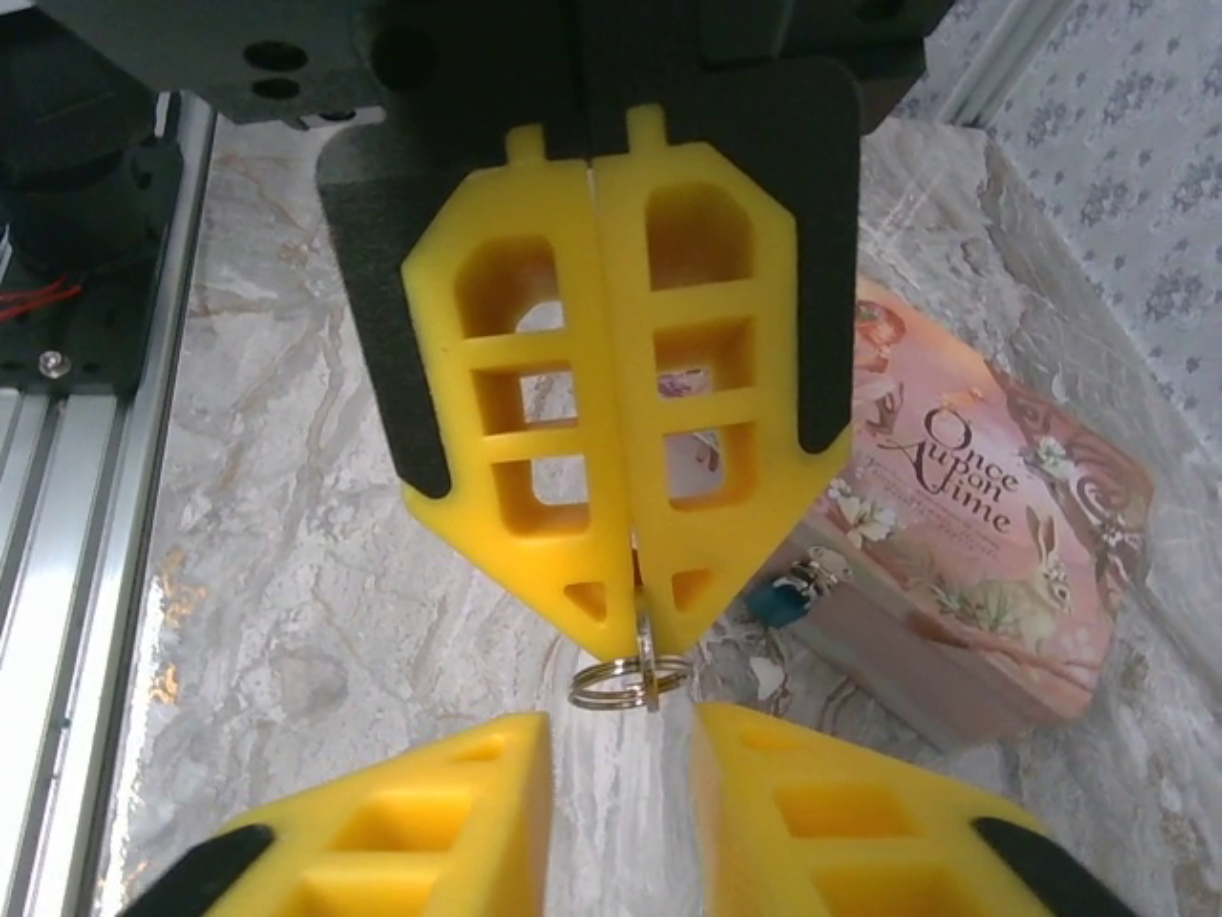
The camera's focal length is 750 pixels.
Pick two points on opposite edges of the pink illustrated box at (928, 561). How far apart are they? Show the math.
Physical size ≈ 19.2 cm
Edges: (850, 678), (1040, 396)
Apparent size = √((1040 - 850)² + (678 - 396)²) = 340 px
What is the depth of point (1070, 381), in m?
0.575
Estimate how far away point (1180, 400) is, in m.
0.608
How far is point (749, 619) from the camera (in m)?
0.397
